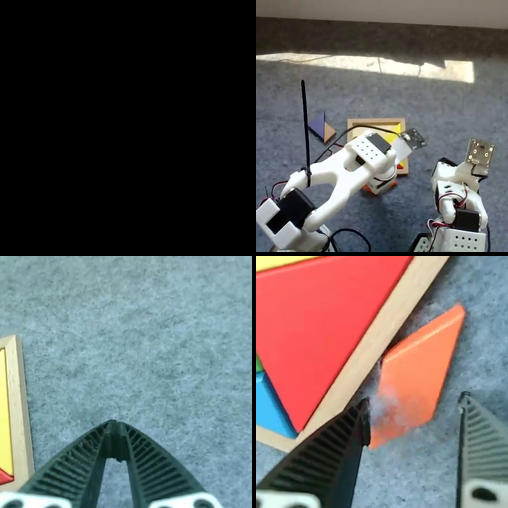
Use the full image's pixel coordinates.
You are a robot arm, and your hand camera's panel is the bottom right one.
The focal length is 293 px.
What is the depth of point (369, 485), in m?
0.158
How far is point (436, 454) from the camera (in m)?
0.145
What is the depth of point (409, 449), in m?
0.144
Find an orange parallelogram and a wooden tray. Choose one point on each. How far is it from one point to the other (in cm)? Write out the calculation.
Orange parallelogram: pixel (419, 367), depth ≈ 11.2 cm
Wooden tray: pixel (423, 269), depth ≈ 9.6 cm
Offset across the image ≈ 3.2 cm
Depth offset = 11.2 − 9.6 = 1.6 cm
Total distance = √(offset across the image² + depth offset²) = √(3.2² + 1.6²) = 3.6 cm
